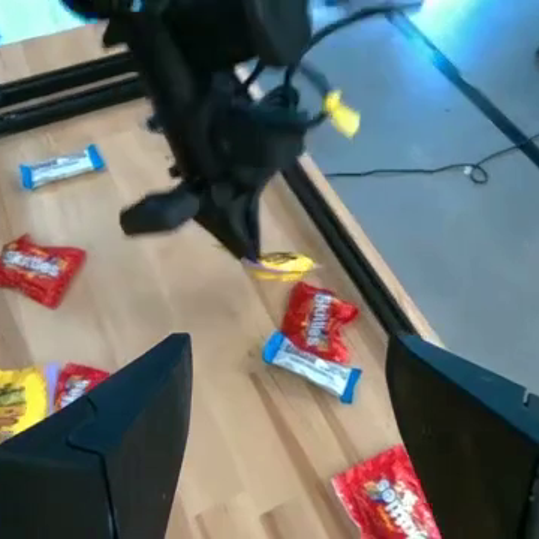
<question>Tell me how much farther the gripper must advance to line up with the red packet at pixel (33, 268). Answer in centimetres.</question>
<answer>36.1 cm</answer>
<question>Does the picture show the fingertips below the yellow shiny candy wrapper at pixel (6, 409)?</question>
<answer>No</answer>
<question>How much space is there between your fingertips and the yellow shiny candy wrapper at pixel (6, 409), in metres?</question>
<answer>0.393 m</answer>
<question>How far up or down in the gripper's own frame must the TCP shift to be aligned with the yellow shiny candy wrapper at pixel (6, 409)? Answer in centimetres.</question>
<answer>Down: 20.4 cm</answer>
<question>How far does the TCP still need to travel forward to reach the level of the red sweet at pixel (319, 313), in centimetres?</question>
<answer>33.2 cm</answer>
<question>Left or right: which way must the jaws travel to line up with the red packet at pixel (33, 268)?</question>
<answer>Left</answer>
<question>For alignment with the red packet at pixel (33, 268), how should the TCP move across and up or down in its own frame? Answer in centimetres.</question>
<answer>Left: 23.0 cm; down: 11.4 cm</answer>
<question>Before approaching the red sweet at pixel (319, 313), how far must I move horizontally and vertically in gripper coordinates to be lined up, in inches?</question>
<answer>Right: 2.2 in; down: 5.9 in</answer>
